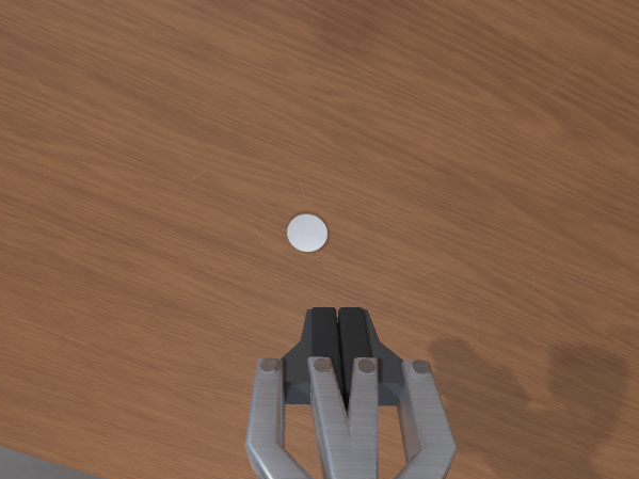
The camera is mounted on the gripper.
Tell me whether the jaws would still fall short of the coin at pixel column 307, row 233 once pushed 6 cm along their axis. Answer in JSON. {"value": true}
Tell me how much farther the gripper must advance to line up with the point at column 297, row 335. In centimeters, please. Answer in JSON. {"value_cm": 7.6}
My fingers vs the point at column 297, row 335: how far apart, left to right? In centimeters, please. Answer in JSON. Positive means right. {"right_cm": -1.6}
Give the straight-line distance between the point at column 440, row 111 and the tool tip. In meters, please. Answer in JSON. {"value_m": 0.125}
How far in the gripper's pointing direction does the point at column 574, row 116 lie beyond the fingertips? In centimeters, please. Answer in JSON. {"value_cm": 9.7}
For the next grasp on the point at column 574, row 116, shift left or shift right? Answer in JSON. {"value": "right"}
